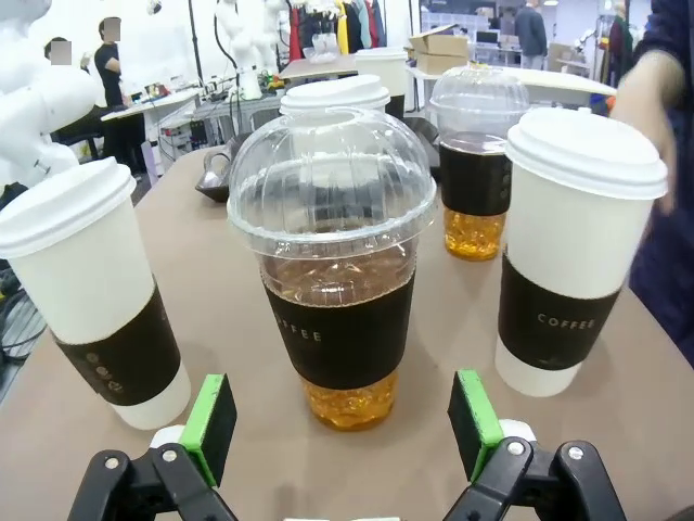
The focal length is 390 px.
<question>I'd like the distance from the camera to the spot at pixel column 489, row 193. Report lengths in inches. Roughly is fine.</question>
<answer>roughly 13 in</answer>
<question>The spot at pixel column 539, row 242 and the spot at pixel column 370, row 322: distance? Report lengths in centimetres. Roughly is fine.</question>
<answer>roughly 9 cm</answer>
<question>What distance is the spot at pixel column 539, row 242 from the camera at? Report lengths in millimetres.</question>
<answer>roughly 178 mm</answer>
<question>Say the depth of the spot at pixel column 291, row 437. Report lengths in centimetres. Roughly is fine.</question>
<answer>roughly 23 cm</answer>
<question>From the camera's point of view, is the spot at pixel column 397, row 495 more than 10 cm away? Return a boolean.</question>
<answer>true</answer>
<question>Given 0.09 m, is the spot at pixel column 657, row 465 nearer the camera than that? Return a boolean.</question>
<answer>false</answer>
